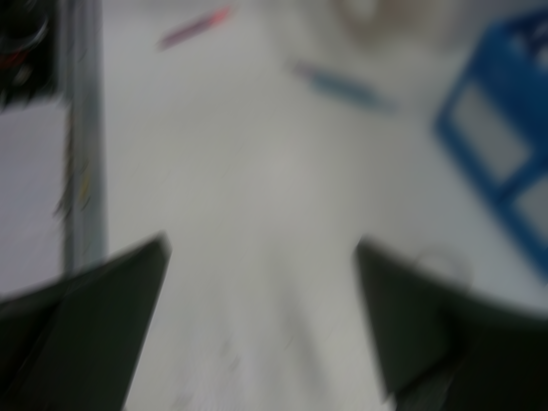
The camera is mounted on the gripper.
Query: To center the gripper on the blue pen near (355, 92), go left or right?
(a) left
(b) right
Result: b
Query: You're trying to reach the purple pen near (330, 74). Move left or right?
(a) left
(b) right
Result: b
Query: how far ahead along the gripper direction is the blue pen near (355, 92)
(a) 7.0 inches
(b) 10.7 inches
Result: b
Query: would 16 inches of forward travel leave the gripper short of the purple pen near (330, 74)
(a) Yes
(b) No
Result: b
